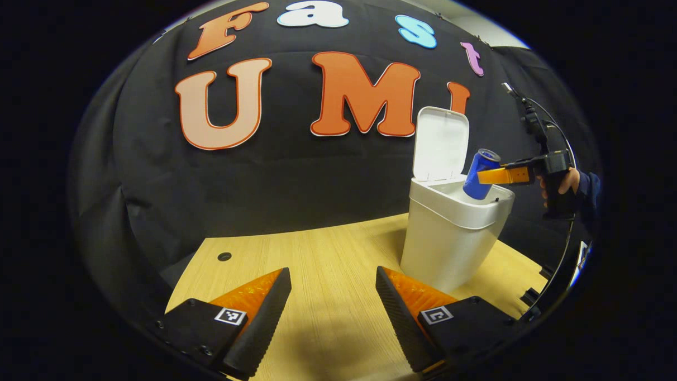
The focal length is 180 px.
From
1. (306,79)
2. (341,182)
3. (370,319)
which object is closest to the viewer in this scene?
(370,319)

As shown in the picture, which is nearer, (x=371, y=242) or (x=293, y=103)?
(x=293, y=103)

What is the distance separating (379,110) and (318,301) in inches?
24.38

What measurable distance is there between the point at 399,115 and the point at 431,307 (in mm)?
596

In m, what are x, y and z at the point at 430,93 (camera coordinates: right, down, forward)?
(0.349, -0.416, 0.516)

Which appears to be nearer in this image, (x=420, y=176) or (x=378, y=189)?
(x=420, y=176)

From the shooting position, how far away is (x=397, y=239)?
23.29 inches

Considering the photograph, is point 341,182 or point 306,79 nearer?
point 306,79

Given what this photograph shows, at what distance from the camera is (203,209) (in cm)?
47.7

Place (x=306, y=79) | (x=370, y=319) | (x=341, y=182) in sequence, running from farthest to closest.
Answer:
(x=341, y=182)
(x=306, y=79)
(x=370, y=319)

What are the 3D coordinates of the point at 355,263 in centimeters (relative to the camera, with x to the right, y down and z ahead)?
(5.1, 24.1, 48.0)

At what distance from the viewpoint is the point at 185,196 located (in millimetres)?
433

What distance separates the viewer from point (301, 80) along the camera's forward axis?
399mm

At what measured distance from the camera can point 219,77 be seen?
1.044 ft

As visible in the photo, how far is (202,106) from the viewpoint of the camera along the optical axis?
0.340 metres

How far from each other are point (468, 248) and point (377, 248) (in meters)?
0.331

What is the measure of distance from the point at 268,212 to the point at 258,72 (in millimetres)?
494

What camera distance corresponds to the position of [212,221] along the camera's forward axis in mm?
505

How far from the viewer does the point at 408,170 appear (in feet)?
2.059

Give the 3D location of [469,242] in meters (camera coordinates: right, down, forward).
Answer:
(0.237, 0.104, 0.245)

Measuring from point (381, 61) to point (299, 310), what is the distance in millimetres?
815

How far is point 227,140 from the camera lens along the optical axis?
413mm

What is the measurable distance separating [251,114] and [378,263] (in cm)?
60.3
